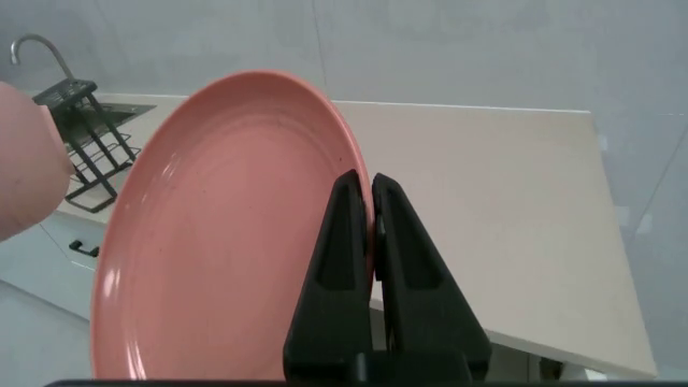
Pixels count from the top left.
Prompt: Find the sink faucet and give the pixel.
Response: x=56, y=53

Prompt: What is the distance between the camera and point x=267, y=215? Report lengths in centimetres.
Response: The camera sees point x=267, y=215 at a depth of 15.4 centimetres.

